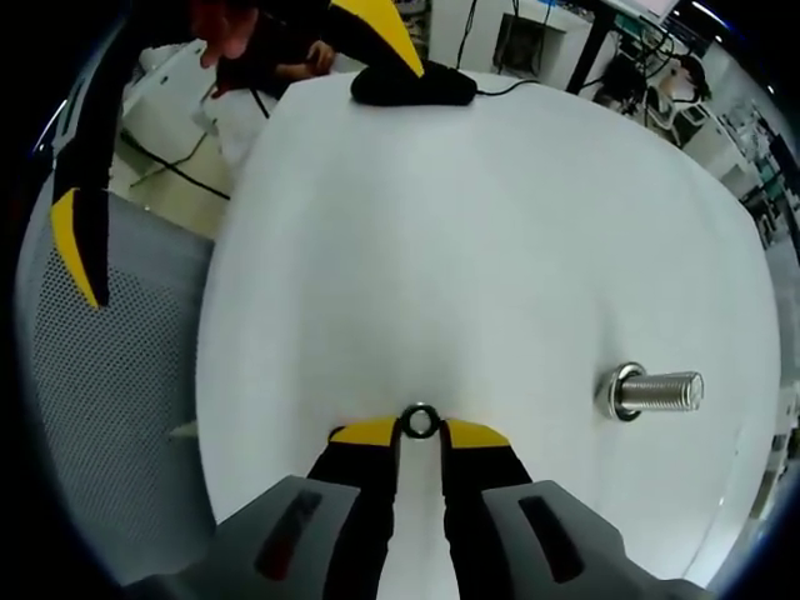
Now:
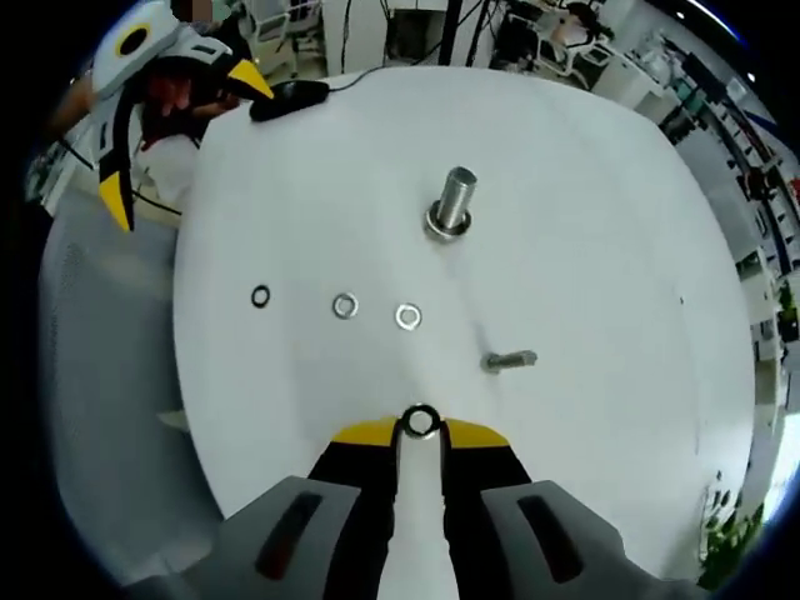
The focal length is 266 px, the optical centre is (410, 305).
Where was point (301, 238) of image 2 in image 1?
[427, 366]
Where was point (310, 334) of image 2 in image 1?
[414, 511]
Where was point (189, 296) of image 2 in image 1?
[220, 381]
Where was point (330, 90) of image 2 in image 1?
[477, 92]
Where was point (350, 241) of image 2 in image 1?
[503, 395]
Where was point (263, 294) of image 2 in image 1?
hidden
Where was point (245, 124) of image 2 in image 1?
[344, 100]
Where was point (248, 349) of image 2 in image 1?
hidden
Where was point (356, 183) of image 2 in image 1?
[525, 283]
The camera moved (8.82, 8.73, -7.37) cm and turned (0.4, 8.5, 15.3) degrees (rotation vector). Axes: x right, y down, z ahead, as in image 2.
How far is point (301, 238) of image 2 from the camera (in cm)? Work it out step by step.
Match in image 1: (427, 366)
Lens distortion: too large to triangulate
Estimated depth ~ 20.5 cm
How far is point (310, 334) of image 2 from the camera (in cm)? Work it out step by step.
Match in image 1: (414, 511)
Lens distortion: too large to triangulate
Estimated depth ~ 18.5 cm
